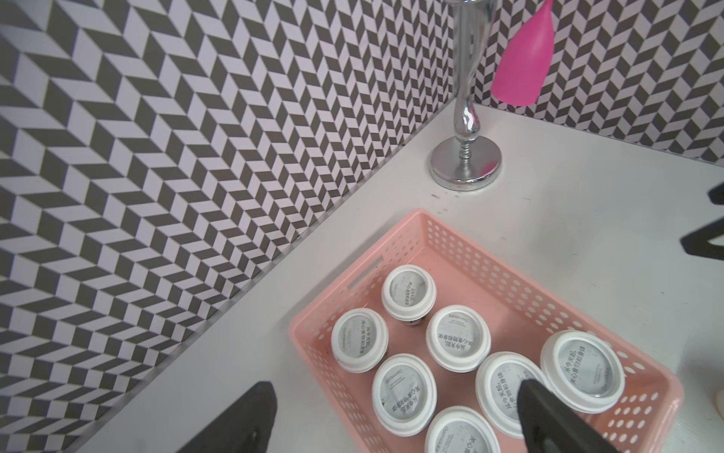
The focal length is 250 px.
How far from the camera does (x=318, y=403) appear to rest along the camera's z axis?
0.350 meters

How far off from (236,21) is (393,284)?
0.381 m

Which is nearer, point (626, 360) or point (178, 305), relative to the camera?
point (626, 360)

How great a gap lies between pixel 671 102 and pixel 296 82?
69.0 centimetres

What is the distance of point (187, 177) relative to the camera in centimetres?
36.1

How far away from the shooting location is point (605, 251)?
0.390 meters

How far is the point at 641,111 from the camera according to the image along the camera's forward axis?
20.44 inches

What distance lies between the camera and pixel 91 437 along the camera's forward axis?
0.388m

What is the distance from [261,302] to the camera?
455 millimetres

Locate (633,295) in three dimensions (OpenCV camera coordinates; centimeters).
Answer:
(34.6, 6.7, 35.0)

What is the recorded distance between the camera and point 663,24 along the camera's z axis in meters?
0.429

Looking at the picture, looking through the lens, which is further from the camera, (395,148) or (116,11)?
(395,148)

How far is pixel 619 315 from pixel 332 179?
0.522 m

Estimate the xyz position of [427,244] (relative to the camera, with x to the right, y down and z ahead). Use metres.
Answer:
(0.079, 0.004, 0.448)

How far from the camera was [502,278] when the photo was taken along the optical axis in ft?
1.123

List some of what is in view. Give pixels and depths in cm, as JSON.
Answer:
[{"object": "cup lid", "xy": [403, 388], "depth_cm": 27.8}]

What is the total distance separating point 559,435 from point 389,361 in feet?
0.791

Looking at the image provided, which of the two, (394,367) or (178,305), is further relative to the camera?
(178,305)
